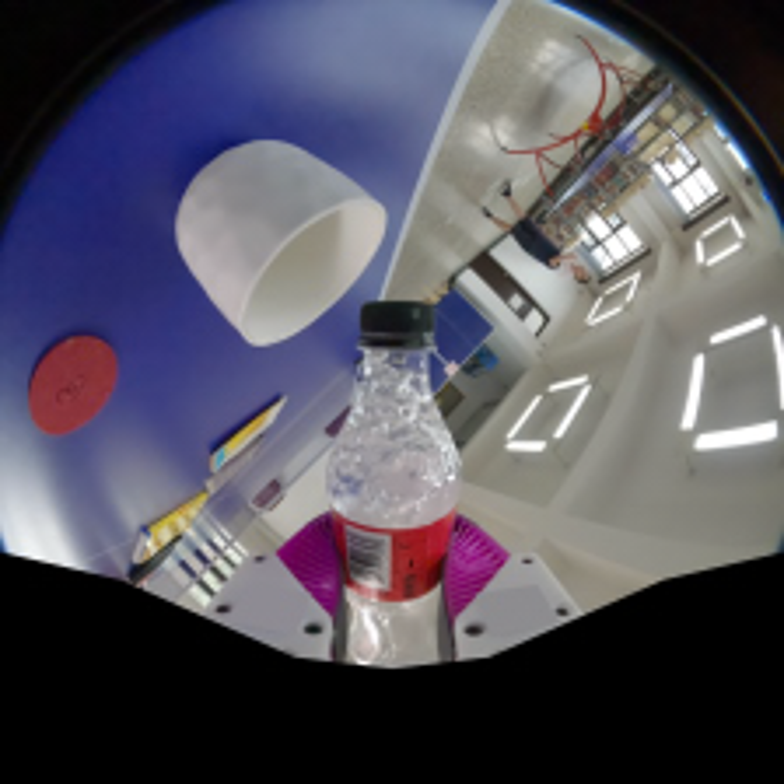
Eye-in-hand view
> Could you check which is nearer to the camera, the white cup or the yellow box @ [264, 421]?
The white cup.
